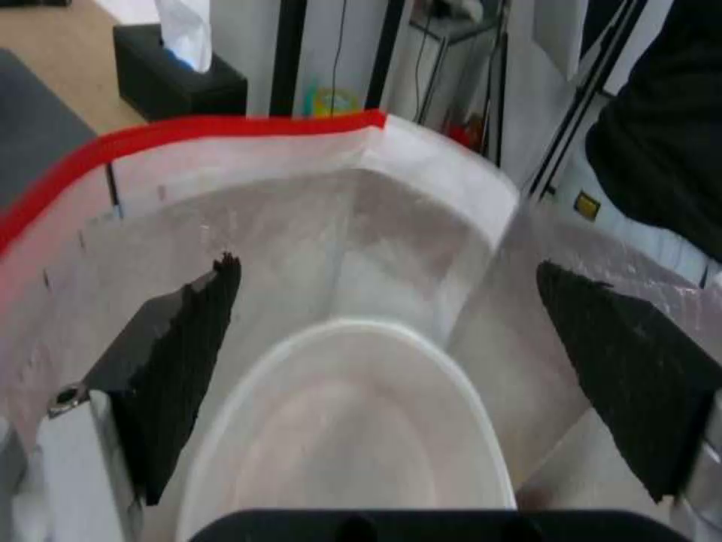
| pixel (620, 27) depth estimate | 146.4 cm |
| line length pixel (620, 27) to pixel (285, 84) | 143.4 cm |
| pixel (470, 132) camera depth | 262.1 cm |
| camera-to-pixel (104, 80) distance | 68.8 cm |
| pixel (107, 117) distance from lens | 62.8 cm |
